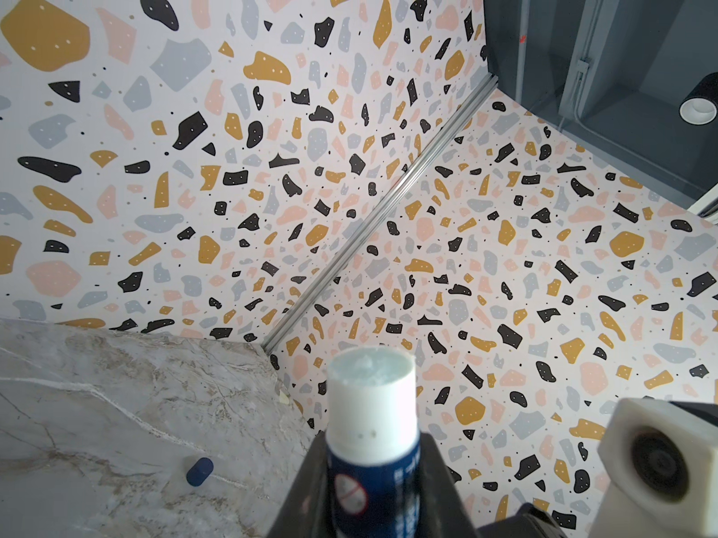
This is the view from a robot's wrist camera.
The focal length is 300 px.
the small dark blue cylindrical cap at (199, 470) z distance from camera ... 0.429 m
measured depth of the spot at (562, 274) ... 0.670 m
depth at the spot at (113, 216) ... 0.467 m
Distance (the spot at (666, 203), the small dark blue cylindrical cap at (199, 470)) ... 1.017 m
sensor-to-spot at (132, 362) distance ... 0.516 m
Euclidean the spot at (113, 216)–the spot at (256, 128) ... 0.243 m
